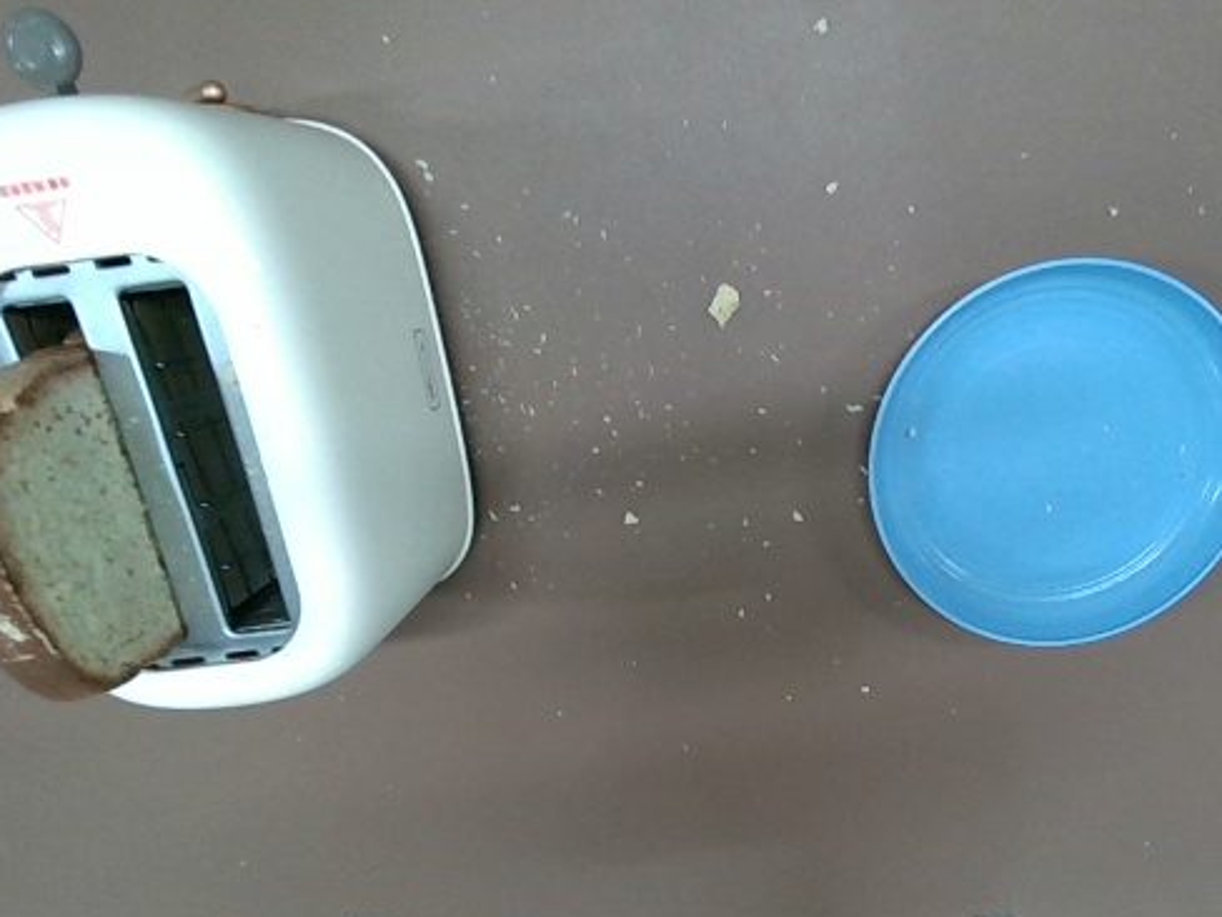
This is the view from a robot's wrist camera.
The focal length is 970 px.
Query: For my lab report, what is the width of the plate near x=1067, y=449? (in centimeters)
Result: 19.8
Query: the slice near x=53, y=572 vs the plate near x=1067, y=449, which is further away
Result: plate
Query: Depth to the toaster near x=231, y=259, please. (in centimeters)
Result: 32.4
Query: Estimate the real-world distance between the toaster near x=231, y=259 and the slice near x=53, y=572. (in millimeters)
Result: 117
